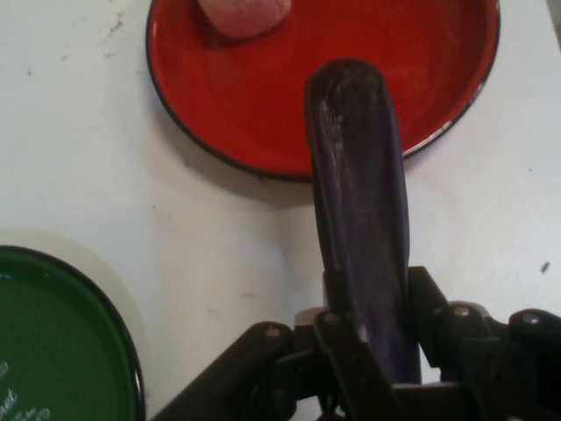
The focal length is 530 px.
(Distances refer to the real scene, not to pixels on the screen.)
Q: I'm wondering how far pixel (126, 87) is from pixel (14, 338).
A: 19.5 cm
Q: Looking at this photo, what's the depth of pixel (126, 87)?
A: 40.8 cm
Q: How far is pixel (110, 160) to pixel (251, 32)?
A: 14.1 cm
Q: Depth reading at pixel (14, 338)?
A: 34.7 cm
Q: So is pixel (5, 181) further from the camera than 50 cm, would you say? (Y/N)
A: N
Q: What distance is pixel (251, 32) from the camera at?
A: 39.3 cm
